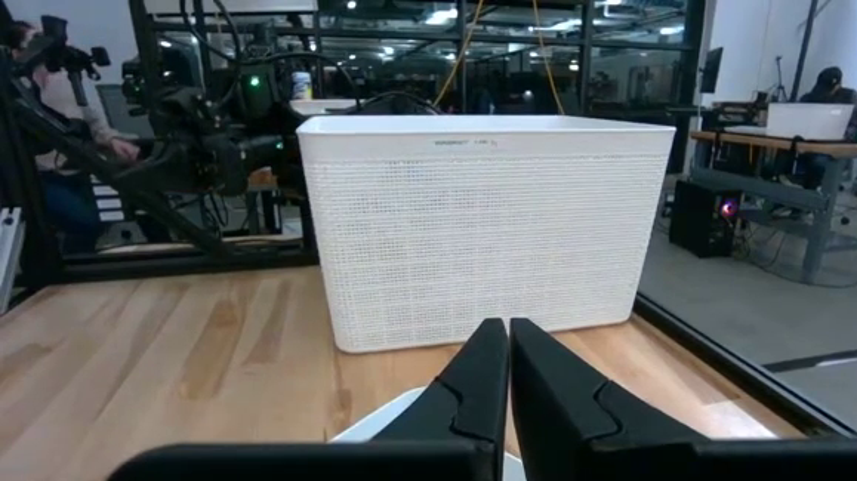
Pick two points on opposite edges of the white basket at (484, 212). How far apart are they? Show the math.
Actual size ≈ 33.4 cm
Edge pixels: (317, 233), (649, 233)
Size in the image = 649 - 317 = 332 px
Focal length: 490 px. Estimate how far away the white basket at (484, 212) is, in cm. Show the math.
Distance = focal length × actual size / size in the image = 490 × 33.4 / 332 = 49.3 cm
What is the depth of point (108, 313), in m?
0.569
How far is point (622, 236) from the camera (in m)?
0.504
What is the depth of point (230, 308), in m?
0.586
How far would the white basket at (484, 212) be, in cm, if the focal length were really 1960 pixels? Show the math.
Distance = focal length × actual size / size in the image = 1960 × 33.4 / 332 = 197.2 cm
